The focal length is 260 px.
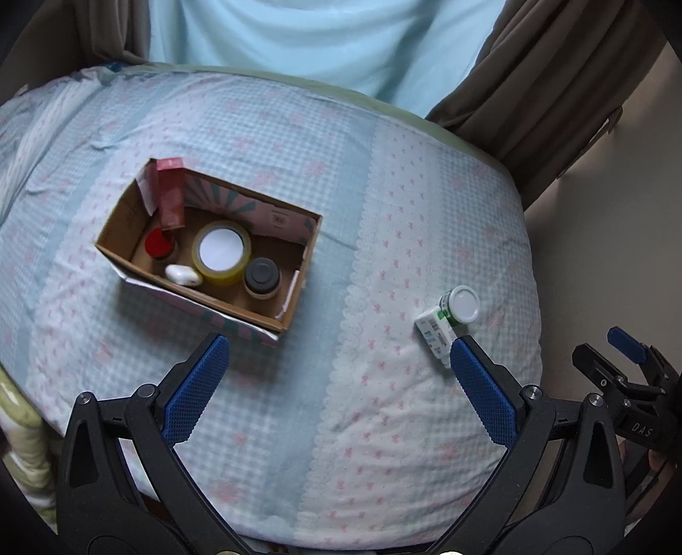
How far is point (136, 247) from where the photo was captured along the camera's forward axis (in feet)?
1.162

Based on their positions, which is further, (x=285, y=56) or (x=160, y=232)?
(x=285, y=56)

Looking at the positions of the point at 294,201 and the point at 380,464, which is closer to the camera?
the point at 380,464

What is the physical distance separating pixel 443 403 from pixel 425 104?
968mm

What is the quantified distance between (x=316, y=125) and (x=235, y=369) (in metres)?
0.535

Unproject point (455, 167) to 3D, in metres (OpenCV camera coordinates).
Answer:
(0.300, -0.250, 0.621)

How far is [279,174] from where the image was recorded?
1.583ft

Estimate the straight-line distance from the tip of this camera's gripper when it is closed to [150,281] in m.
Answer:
0.281

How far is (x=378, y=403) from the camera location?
1.200 feet

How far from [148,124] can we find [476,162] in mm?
891

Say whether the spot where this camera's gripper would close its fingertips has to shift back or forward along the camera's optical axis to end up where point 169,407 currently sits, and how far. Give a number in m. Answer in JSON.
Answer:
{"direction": "back", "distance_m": 0.072}

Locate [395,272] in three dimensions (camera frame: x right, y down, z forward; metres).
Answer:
(0.097, 0.019, 0.464)

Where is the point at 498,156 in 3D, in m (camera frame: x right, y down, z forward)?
(0.548, -0.366, 0.746)

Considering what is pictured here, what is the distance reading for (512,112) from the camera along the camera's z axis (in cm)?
57.1

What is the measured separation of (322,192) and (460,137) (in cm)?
54.9

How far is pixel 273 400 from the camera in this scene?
0.335 meters

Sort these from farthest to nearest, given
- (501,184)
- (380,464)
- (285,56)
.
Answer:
(285,56) → (501,184) → (380,464)

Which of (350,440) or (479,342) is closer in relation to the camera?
(350,440)

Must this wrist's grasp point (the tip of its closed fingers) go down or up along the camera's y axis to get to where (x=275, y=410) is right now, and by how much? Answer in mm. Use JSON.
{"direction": "down", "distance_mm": 180}

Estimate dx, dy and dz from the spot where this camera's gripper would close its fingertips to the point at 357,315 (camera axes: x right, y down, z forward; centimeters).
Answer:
(2.7, 5.3, 29.1)

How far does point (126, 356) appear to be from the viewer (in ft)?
0.943

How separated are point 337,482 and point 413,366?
231 millimetres

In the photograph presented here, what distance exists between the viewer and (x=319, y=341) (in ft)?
1.283

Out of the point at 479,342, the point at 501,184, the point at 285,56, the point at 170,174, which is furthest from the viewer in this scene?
the point at 285,56

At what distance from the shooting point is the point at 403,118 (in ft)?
2.135

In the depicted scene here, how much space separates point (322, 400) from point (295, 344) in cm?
9.6

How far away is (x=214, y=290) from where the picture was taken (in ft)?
1.224
